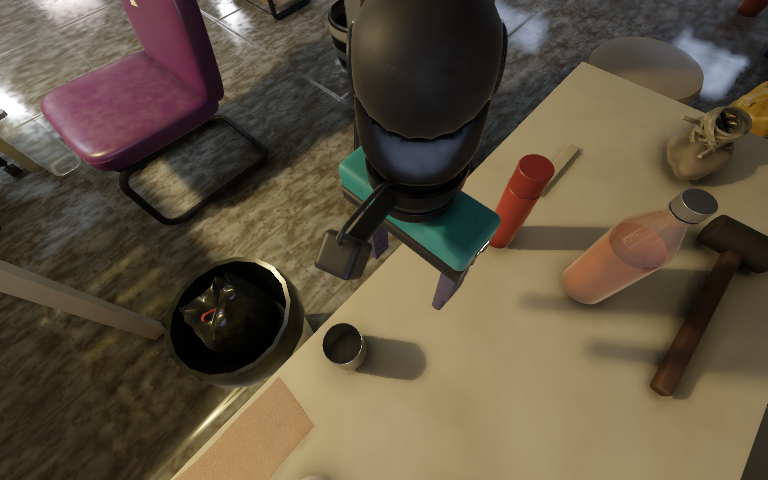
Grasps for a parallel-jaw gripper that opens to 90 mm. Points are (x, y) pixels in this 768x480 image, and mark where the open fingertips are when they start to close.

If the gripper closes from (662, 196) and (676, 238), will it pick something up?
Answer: Yes

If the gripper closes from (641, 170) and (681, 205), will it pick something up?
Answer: No

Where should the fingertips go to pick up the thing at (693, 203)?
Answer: [[654, 199], [700, 236]]

